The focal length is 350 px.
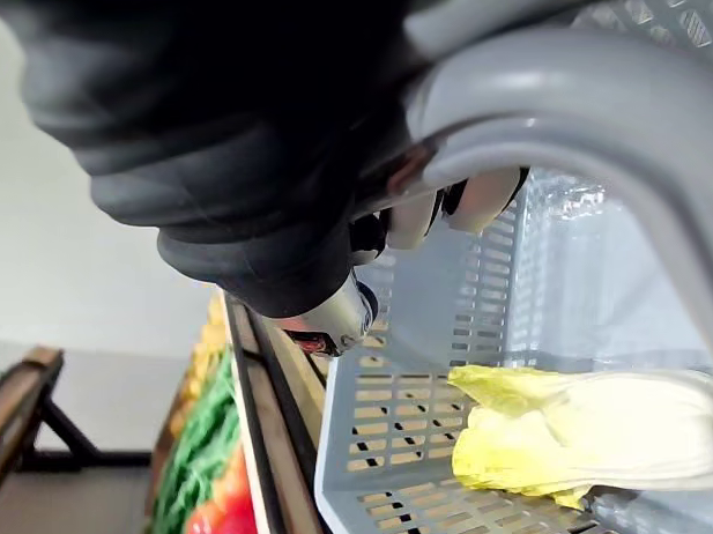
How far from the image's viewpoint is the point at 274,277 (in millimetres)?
75

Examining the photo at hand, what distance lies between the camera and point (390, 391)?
0.30 meters

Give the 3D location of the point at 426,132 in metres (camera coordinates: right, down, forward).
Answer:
(0.013, -0.025, 0.068)

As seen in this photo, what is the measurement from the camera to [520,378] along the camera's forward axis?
1.015ft

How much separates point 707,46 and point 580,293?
0.20 meters

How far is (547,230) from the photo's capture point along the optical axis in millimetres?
362

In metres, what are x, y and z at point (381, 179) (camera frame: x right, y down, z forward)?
(0.006, -0.019, 0.079)

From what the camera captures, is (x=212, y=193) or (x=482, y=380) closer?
(x=212, y=193)

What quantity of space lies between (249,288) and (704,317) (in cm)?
8.1

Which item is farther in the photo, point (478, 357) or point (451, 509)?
point (478, 357)

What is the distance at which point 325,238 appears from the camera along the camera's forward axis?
0.242 ft

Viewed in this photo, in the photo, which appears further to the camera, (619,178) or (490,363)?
(490,363)

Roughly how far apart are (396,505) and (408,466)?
3.8 cm

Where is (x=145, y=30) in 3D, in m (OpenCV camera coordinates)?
(-0.024, -0.027, 0.041)

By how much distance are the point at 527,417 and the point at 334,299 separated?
0.843 ft

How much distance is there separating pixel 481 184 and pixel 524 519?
25.4 cm

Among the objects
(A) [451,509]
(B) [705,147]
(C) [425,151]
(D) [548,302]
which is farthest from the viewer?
(D) [548,302]

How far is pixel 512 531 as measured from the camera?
22.7cm

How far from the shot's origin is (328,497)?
0.844 ft

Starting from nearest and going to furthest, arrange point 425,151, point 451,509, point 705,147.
point 705,147 → point 425,151 → point 451,509

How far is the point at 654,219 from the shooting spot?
53 millimetres

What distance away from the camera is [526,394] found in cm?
29.7

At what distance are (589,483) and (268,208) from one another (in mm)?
298
